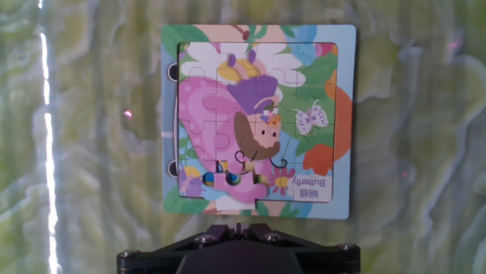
Would a ruler show the puzzle located at [259, 87] as wider than 7 centimeters?
yep

